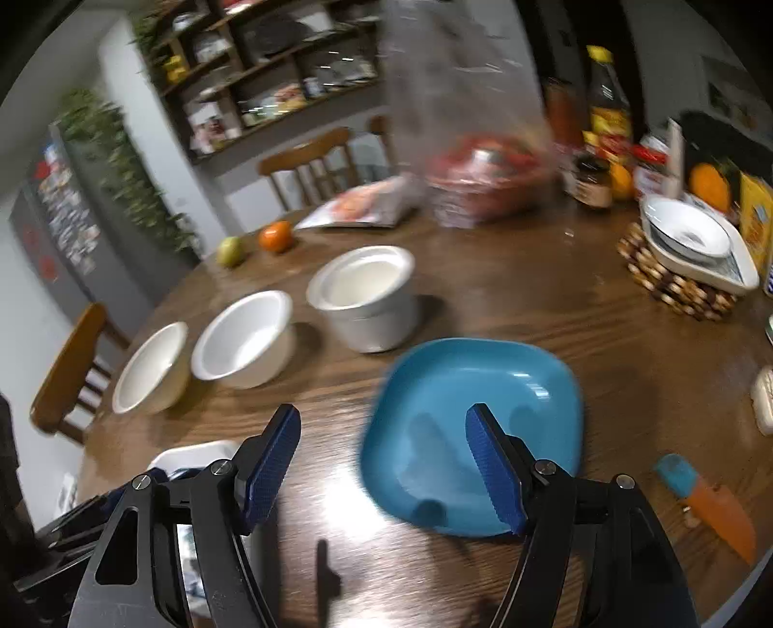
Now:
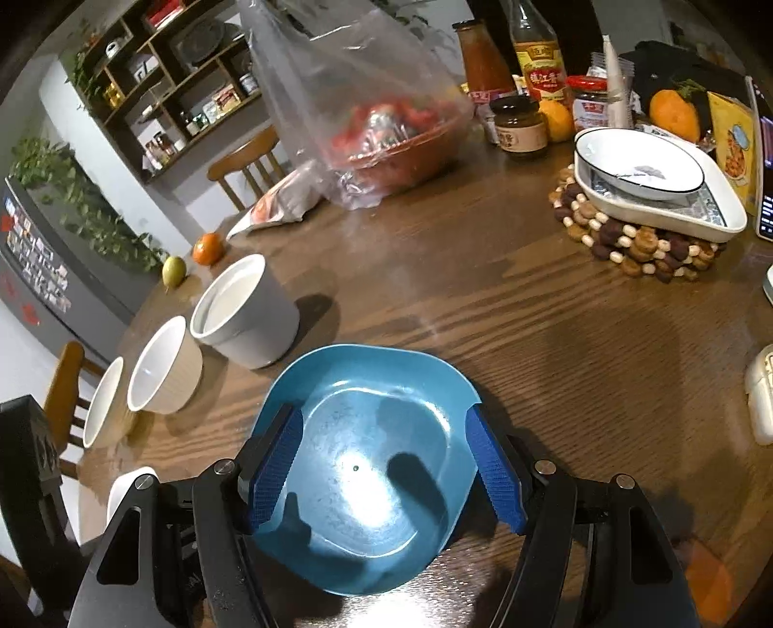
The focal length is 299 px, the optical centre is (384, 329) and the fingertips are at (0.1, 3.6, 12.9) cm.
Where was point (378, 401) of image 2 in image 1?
[498, 388]
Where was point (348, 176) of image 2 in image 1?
[451, 196]
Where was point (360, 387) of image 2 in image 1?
[480, 377]
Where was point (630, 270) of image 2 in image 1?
[677, 310]
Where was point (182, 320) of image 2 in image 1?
[276, 294]
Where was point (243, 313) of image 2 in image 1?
[395, 293]
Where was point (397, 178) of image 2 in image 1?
[495, 207]
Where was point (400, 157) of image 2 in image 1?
[504, 191]
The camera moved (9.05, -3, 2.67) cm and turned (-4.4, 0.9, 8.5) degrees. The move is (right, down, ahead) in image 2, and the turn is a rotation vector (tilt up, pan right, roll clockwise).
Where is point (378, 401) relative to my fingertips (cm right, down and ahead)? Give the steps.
Match in image 1: (498, 388)
Lens distortion: too large to triangulate
Estimated depth ≈ 16.6 cm
Right of the camera = (x − centre x) × depth / focal length = (378 − 384) × 16.6 / 299 = -0.3 cm
Down from the camera = (y − centre y) × depth / focal length = (401 − 329) × 16.6 / 299 = 4.0 cm
From the fingertips = (right, down, depth) − fingertips = (-0.3, 4.0, 16.6) − (0.1, 3.6, 12.9) = (-0.4, 0.4, 3.7) cm
Would the fingertips close on that exact spot? no
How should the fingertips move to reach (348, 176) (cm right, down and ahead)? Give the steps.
Match in image 1: (451, 196)
Lens distortion: too large to triangulate
Estimated depth ≈ 29.6 cm
Right of the camera ≈ -3.9 cm
Down from the camera ≈ -16.8 cm
From the fingertips = (right, down, depth) − fingertips = (-3.9, -16.8, 29.6) − (0.1, 3.6, 12.9) = (-4.0, -20.4, 16.7) cm
Would the fingertips close on that exact spot? no
